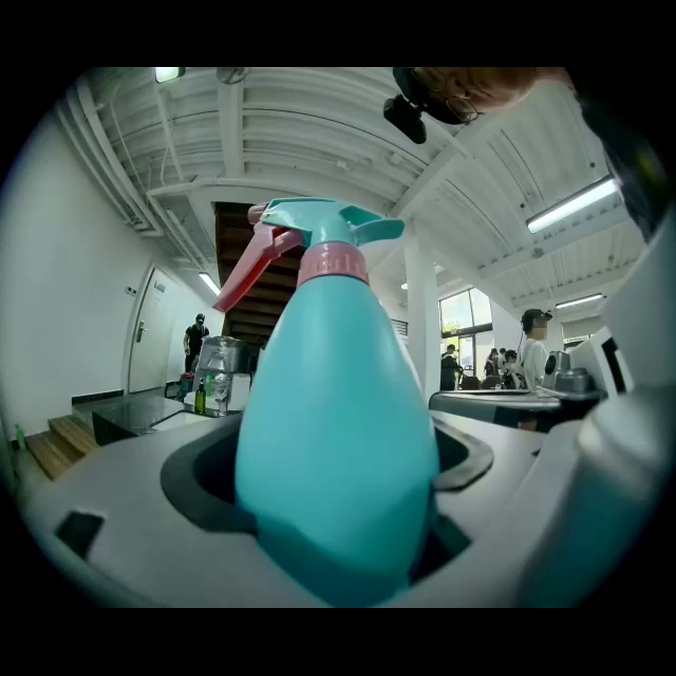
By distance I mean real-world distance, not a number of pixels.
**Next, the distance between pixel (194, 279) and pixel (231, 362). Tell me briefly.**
Straight-line distance, pixel (194, 279) to pixel (231, 362): 8.5 feet.

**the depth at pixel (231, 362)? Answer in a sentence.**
The z-distance from the camera to pixel (231, 362) is 5.6 feet.

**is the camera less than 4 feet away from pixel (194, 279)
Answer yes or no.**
No

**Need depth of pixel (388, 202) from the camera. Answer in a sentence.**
In camera coordinates, pixel (388, 202) has a depth of 4.6 feet.

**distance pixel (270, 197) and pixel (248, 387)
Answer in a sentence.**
Taking depth into account, pixel (270, 197) and pixel (248, 387) are 6.0 feet apart.

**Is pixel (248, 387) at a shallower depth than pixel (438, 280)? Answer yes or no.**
Yes

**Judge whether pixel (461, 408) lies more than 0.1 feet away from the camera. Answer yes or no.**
Yes

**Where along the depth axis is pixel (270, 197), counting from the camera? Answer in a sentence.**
Judging by eye, pixel (270, 197) is 3.8 feet from the camera.

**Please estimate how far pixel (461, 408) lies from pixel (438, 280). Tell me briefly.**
Straight-line distance, pixel (461, 408) to pixel (438, 280): 24.6 feet.

